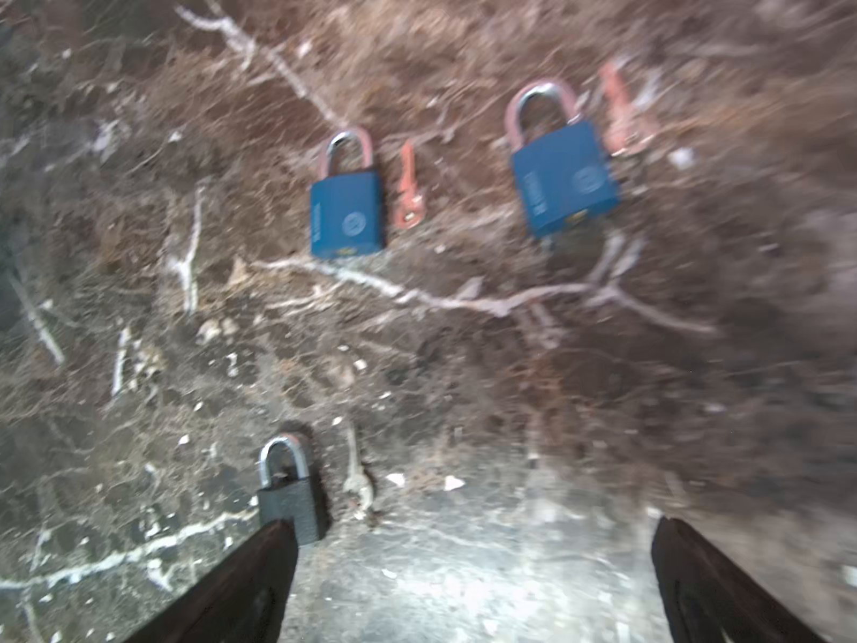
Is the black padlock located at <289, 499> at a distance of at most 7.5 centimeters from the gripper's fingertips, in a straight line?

no

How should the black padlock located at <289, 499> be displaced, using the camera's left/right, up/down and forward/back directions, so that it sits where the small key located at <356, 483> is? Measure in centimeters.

3.1 to the right, then 0.5 up, then 0.5 forward

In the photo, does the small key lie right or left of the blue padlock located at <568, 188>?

left

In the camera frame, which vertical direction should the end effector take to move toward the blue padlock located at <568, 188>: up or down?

up

